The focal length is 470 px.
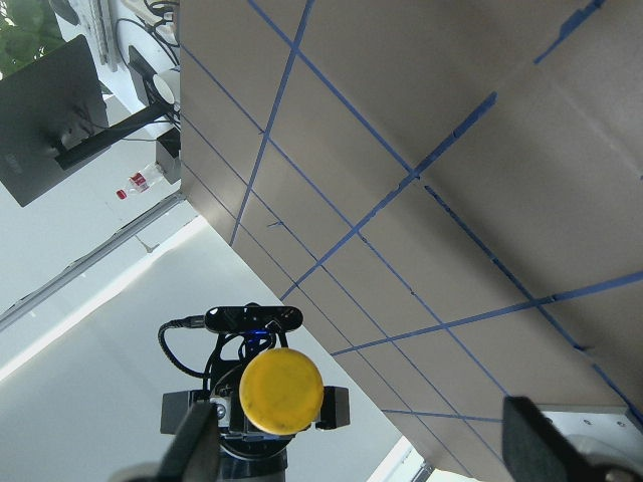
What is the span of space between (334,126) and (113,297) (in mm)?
2071

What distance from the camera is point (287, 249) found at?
45.76 inches

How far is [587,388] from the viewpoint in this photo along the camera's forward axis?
666mm

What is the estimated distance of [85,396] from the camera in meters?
2.241

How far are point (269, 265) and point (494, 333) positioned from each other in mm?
745

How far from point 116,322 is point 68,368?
292 mm

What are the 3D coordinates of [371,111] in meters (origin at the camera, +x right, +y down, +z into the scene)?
(0.063, -0.171, 0.618)

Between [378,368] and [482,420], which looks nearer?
[482,420]

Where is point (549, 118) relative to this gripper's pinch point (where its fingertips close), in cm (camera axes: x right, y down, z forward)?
(20.3, -17.4, 28.5)

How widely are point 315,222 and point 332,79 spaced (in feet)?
1.200

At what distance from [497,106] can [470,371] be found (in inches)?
22.50

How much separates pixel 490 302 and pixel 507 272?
8.6 centimetres

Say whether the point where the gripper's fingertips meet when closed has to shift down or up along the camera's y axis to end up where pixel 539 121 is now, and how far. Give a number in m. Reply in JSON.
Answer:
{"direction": "up", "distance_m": 0.175}

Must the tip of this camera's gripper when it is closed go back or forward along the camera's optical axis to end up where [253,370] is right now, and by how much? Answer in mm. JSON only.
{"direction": "forward", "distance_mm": 81}

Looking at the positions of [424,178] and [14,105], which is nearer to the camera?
[424,178]

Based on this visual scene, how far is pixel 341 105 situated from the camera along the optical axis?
0.655 meters

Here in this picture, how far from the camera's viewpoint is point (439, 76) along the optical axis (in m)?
0.505

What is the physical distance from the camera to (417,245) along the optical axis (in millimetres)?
743

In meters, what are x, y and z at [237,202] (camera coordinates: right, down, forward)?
(-0.222, -0.100, 1.206)

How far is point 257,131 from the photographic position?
880 mm

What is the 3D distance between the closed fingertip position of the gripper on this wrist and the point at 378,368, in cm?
112.7

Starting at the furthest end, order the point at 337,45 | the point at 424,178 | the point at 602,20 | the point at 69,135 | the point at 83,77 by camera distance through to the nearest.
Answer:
the point at 69,135 → the point at 83,77 → the point at 424,178 → the point at 337,45 → the point at 602,20

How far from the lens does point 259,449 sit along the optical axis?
14.66 inches

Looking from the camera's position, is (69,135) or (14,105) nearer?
(14,105)

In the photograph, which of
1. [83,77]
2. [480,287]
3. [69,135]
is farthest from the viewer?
[69,135]

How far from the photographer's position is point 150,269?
8.138 feet

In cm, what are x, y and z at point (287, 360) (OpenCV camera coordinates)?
(-1.8, 6.2, 24.2)
